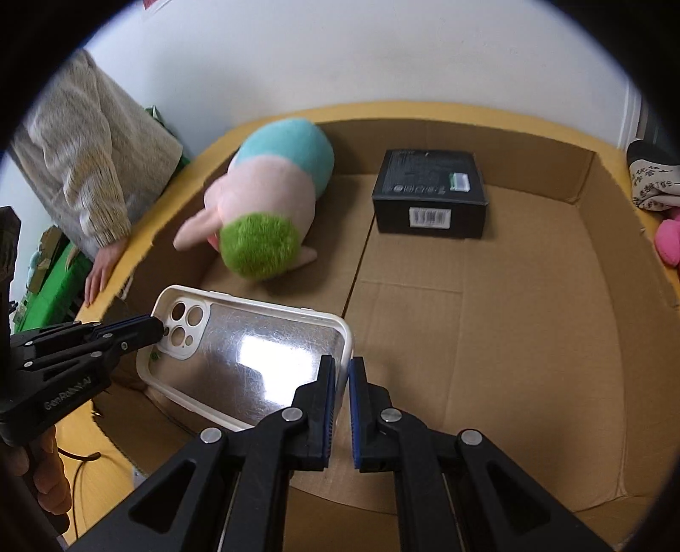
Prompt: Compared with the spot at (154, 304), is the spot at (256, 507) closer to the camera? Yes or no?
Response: Yes.

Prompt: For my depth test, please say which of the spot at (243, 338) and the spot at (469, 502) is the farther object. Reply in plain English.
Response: Comparing the spot at (243, 338) with the spot at (469, 502), the object at greater depth is the spot at (243, 338).

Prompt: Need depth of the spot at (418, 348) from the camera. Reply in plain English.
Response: Relative to the camera, the spot at (418, 348) sits at a depth of 17.5 centimeters.

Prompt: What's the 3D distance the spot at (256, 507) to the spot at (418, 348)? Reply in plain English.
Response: Going straight from the spot at (256, 507) to the spot at (418, 348) covers 15.4 centimeters.

